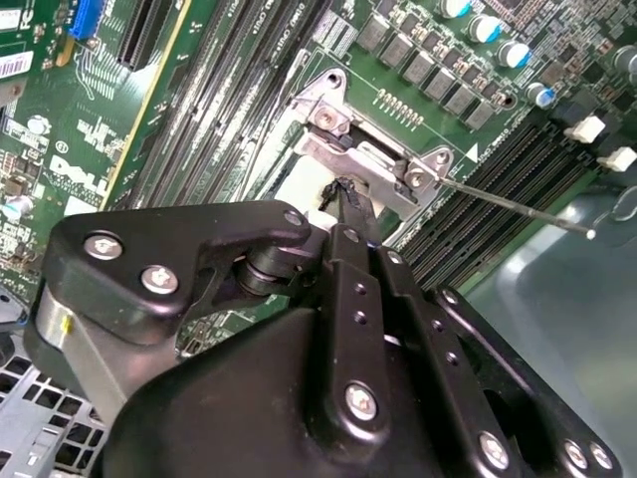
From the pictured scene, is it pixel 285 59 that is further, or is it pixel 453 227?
pixel 453 227

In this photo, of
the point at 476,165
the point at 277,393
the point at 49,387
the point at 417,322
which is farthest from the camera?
the point at 49,387

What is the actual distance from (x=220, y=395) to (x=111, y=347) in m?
0.023

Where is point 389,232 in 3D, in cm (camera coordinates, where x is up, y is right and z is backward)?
(0.2, 3.5, -18.9)

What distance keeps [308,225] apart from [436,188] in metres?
0.079

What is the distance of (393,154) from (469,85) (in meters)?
0.039

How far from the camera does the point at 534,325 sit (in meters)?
0.169

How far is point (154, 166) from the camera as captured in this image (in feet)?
0.560

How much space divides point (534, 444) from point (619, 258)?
10.4cm

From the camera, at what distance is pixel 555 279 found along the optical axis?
173 millimetres

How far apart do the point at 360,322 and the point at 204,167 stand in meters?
0.114

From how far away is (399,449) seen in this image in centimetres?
6.8

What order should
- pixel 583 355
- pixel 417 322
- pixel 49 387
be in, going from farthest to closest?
pixel 49 387
pixel 583 355
pixel 417 322

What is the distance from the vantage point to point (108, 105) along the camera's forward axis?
0.161 m

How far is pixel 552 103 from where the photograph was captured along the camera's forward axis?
0.501 feet

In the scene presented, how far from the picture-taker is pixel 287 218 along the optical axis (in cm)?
11.6

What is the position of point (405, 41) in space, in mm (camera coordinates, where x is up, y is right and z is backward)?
(69, 31, -139)

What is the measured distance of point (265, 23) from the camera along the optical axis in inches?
5.59

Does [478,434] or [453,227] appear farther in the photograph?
[453,227]

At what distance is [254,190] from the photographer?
0.178m

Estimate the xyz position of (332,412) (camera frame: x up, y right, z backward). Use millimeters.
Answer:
(-27, 2, -61)

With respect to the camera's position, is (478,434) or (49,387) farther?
(49,387)

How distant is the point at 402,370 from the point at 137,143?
0.389 feet
